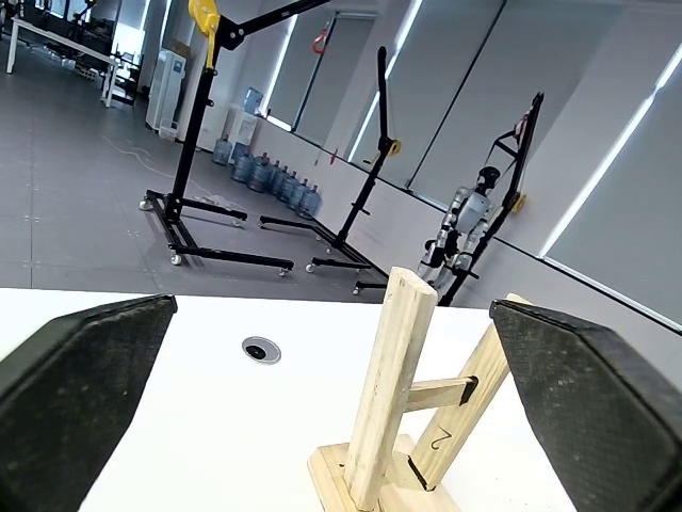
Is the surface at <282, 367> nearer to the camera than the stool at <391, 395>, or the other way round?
The stool at <391, 395>
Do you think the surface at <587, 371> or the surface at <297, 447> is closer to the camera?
The surface at <587, 371>
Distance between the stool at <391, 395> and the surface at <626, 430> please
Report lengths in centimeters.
About 17.9 cm
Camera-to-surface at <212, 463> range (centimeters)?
About 29.1 cm
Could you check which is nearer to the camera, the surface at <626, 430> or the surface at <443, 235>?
The surface at <626, 430>
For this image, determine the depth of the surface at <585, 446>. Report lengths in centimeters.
About 6.1 cm
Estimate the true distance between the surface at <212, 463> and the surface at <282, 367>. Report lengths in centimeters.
About 16.6 cm
